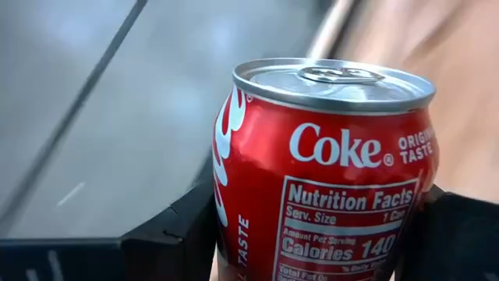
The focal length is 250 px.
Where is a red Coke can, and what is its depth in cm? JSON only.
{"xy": [327, 179], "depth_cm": 5.9}
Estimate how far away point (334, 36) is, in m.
0.404
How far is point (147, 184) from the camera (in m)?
1.254
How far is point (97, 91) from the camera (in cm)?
135.7
